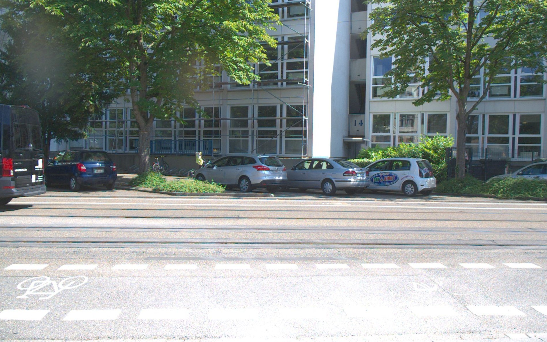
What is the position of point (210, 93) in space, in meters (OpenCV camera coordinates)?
(-3.86, -4.56, 28.72)

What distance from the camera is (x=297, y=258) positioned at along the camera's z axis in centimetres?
726

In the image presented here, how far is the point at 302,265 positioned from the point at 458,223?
5.75 metres

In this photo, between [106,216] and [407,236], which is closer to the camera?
[407,236]

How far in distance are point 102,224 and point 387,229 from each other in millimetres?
6036

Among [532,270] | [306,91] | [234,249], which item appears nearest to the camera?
[532,270]

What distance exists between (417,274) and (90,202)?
37.1 feet

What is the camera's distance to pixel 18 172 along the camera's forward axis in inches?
446

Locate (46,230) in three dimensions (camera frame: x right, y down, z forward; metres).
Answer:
(-4.45, 1.12, 9.19)

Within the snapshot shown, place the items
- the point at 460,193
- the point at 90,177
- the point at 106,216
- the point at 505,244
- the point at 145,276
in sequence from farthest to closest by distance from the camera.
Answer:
the point at 460,193
the point at 90,177
the point at 106,216
the point at 505,244
the point at 145,276

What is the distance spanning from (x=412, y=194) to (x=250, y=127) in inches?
480

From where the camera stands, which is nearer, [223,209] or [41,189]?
[41,189]

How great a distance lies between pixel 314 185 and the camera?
61.6 feet

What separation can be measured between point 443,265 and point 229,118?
2261 cm

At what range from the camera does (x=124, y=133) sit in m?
31.4

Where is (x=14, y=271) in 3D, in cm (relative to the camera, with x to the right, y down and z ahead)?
(-348, 129, 629)

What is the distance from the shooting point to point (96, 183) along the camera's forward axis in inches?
687

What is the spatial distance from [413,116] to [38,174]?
28686 millimetres

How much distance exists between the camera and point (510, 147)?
3013 cm

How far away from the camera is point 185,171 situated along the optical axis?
27554 mm

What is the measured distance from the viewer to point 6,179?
11.1m

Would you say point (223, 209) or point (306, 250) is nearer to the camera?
point (306, 250)

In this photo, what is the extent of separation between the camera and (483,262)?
23.3 feet
